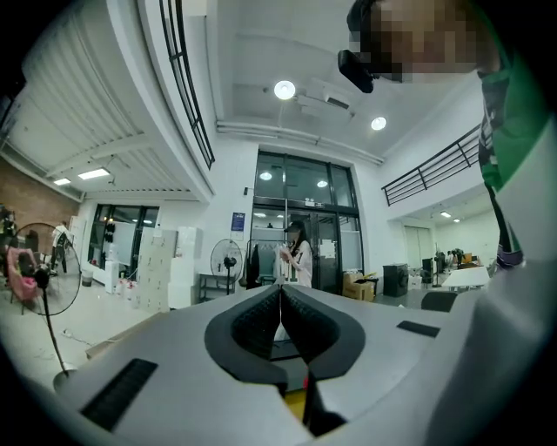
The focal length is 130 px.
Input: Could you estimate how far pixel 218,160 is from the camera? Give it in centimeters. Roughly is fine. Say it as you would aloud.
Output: three hundred fifty centimetres
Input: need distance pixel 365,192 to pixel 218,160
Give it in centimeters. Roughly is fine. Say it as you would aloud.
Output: five hundred twenty-three centimetres
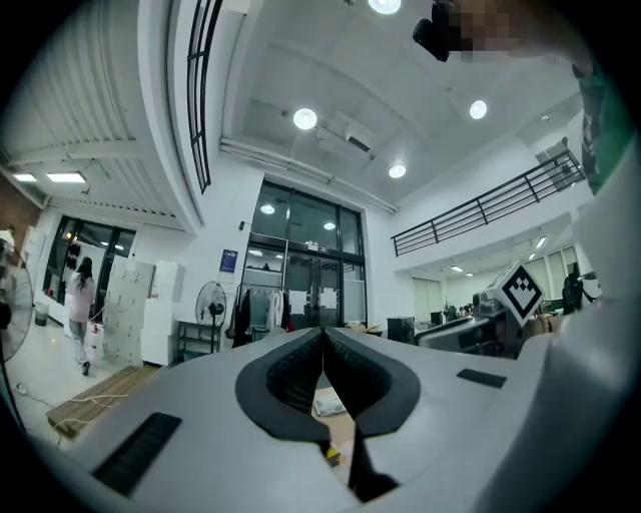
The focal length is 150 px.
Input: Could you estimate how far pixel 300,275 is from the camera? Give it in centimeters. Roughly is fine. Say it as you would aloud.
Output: four hundred two centimetres
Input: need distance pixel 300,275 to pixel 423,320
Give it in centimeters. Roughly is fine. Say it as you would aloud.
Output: six hundred fourteen centimetres
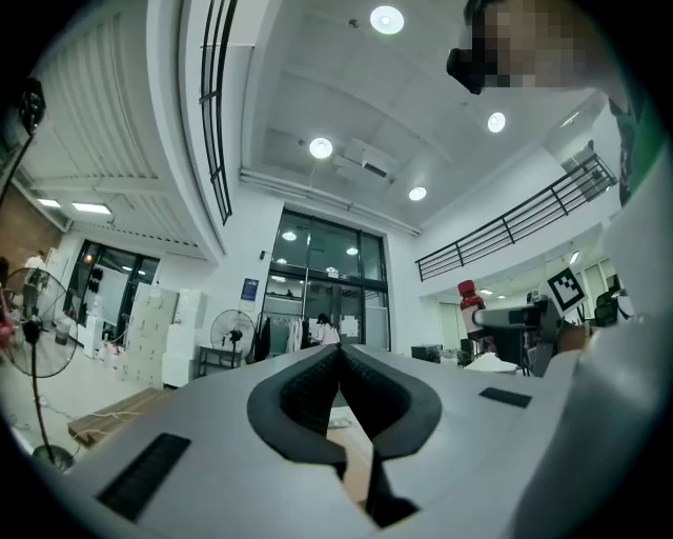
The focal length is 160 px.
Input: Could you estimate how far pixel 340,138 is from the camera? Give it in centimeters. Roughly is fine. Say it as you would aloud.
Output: three hundred seventy-eight centimetres
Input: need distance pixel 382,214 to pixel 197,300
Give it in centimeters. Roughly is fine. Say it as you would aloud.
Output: five hundred seventy centimetres
